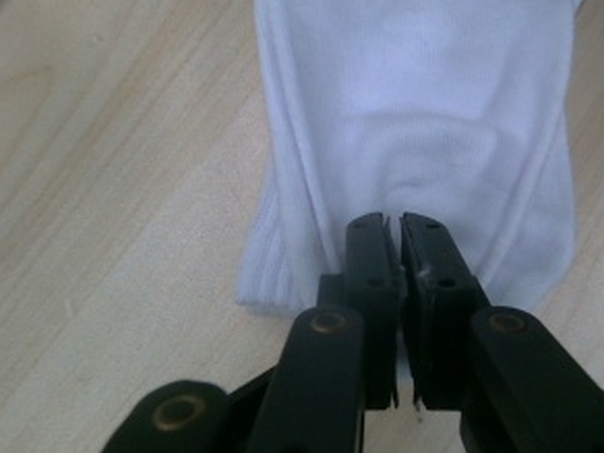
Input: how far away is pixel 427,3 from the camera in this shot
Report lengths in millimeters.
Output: 112 mm
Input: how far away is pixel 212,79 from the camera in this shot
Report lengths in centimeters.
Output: 13.0 cm
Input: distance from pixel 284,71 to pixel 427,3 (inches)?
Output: 1.7 in
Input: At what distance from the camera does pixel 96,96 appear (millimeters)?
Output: 130 mm
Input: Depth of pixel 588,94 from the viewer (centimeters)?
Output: 12.6 cm
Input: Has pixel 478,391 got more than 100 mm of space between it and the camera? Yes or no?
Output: no
